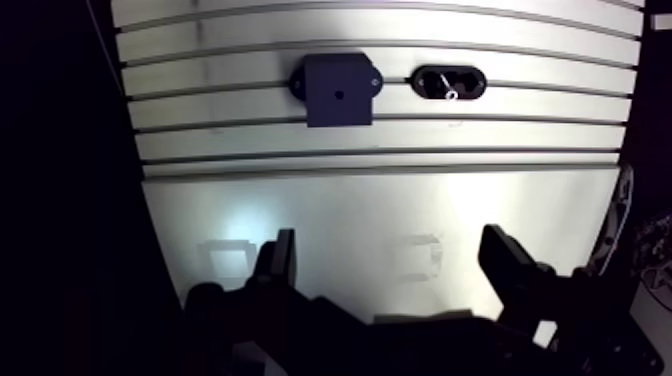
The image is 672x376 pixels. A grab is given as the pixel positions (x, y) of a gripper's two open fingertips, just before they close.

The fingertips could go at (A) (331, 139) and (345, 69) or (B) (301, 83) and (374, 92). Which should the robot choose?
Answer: B

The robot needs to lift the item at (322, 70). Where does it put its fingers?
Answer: [[299, 89], [375, 87]]

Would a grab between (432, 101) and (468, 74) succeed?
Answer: No

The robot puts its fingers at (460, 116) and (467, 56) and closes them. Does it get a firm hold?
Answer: Yes

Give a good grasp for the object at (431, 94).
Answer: [[452, 108], [458, 64]]

